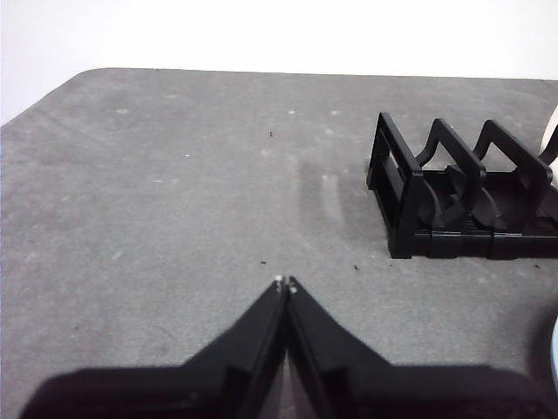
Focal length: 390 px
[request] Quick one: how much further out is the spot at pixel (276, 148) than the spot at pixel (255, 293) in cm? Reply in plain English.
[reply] How much farther the spot at pixel (276, 148) is than the spot at pixel (255, 293) from the camera: 19.3 cm.
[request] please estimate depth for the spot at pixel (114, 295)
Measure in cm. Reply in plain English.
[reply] The spot at pixel (114, 295) has a depth from the camera of 27.2 cm.
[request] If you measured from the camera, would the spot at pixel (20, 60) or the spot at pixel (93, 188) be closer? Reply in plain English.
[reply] From the camera's viewpoint, the closer of the spot at pixel (20, 60) and the spot at pixel (93, 188) is the spot at pixel (93, 188).
